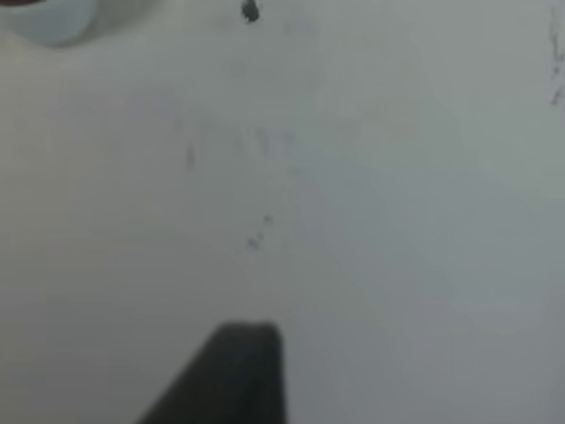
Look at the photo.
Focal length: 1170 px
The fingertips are 9.7in off the tabletop.
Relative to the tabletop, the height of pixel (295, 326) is 0.0in.
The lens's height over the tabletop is 14.1in.
